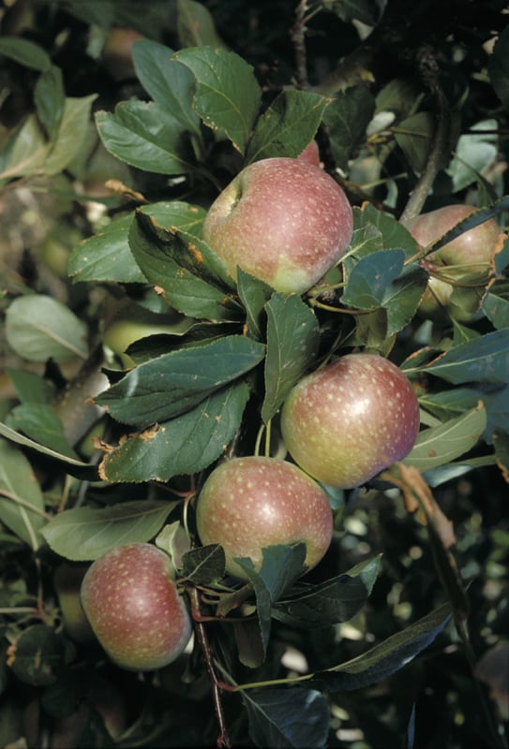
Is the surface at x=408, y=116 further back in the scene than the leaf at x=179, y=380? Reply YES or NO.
YES
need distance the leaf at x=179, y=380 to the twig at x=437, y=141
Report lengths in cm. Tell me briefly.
approx 22.1 centimeters
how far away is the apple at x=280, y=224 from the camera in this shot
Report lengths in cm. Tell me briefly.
Maybe 57.0 centimeters.
